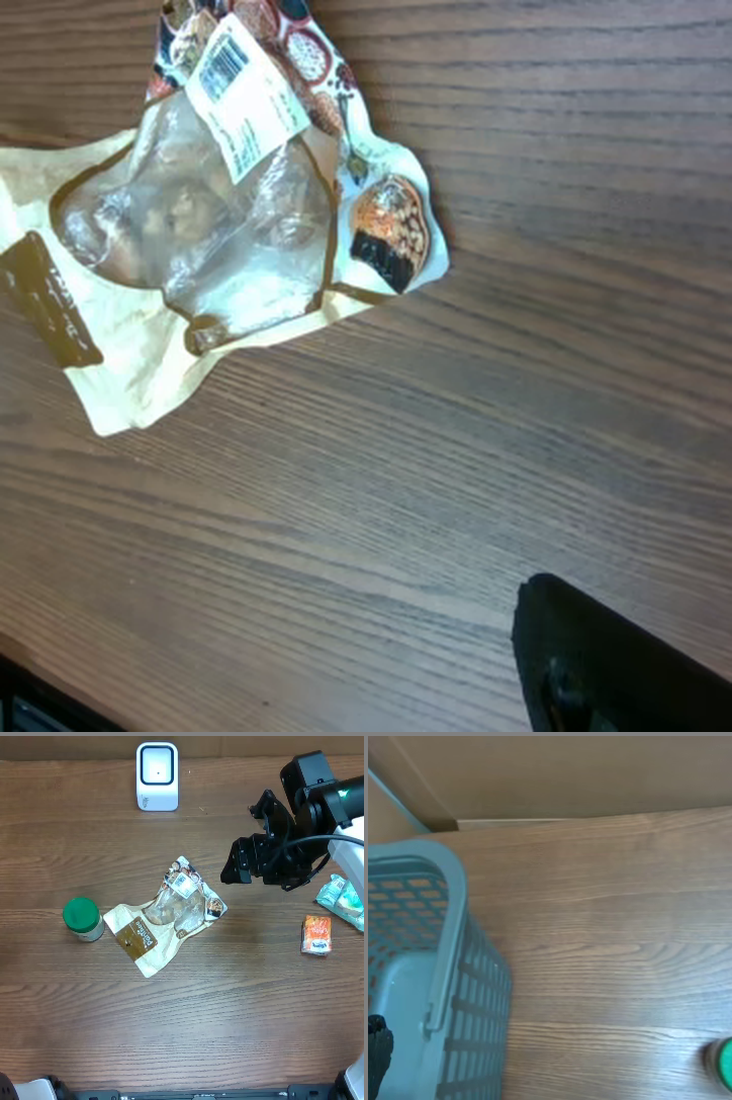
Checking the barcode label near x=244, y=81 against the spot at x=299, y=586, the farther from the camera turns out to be the spot at x=299, y=586.
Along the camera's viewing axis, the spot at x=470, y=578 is 306 millimeters out.
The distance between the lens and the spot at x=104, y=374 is 310 millimeters.
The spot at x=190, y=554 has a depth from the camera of 355 millimeters.
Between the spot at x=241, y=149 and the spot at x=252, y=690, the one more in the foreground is the spot at x=241, y=149.
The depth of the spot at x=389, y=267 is 271 millimeters.
